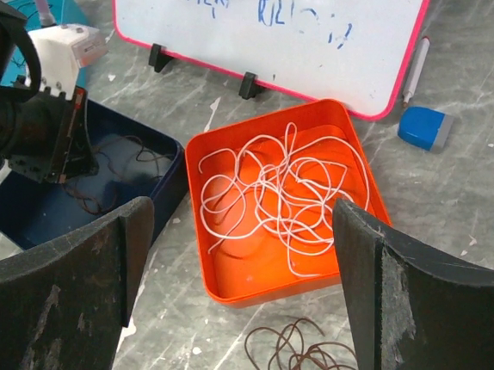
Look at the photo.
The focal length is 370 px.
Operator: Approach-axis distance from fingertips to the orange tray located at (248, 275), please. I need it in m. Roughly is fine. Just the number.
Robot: 0.08
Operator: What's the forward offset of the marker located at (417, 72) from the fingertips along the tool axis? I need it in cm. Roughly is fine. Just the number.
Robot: 30
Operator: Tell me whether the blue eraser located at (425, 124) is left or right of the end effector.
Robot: right
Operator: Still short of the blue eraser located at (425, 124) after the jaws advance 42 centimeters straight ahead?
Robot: No
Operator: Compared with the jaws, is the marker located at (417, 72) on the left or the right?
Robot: right
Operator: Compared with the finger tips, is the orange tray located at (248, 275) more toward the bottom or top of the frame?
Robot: Bottom
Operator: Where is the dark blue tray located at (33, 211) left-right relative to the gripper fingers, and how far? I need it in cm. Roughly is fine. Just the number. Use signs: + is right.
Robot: -28
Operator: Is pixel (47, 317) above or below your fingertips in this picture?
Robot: Below
